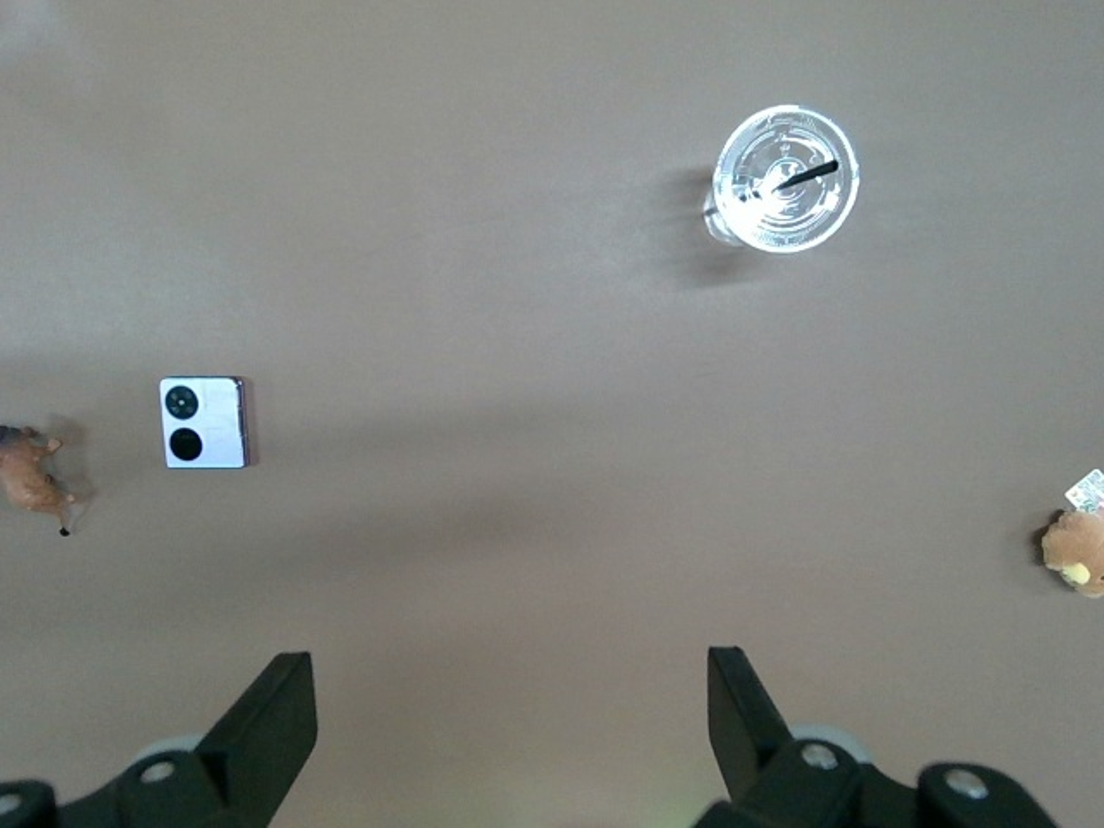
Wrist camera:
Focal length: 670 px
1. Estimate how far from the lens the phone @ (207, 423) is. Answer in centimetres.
62.2 cm
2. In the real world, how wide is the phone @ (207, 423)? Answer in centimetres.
8.3 cm
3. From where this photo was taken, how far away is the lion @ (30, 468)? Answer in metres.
0.623 m
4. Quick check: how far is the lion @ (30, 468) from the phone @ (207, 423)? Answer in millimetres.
175 mm
